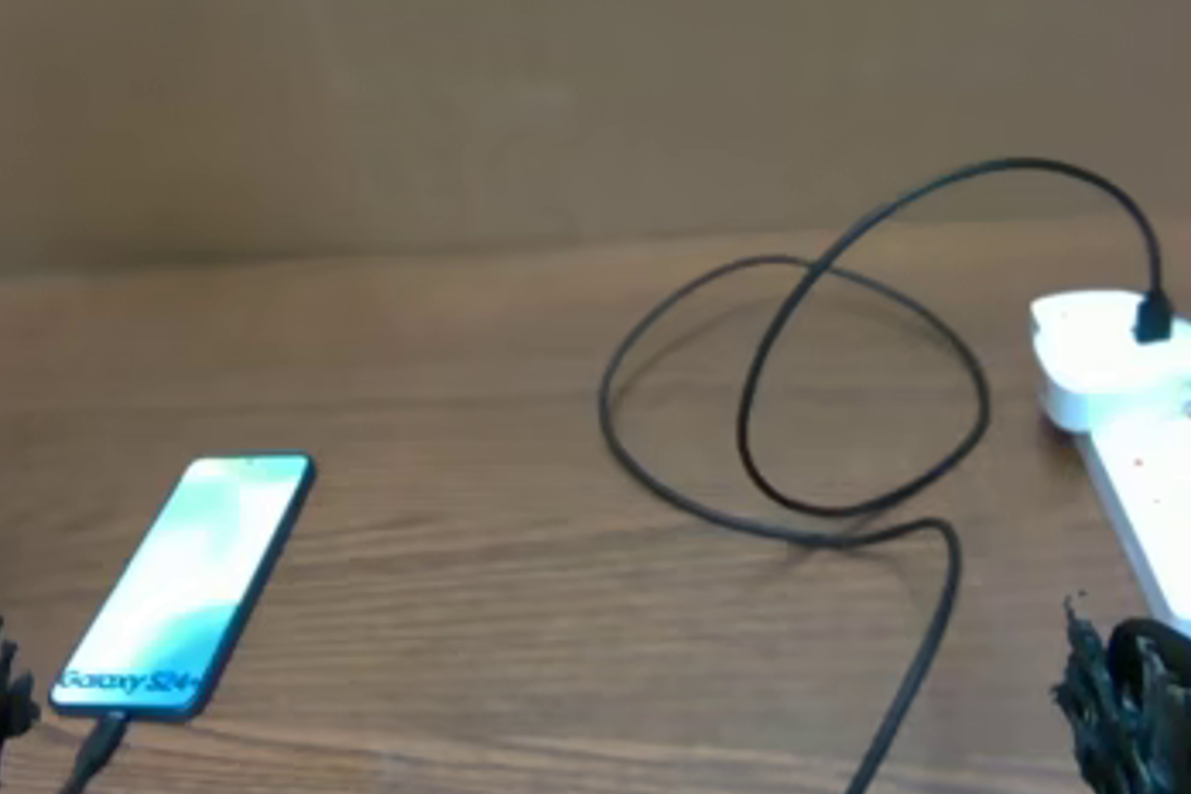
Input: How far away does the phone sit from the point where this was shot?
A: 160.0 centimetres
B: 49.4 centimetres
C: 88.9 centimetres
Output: B
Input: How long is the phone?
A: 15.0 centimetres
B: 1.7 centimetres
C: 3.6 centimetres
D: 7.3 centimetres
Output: A
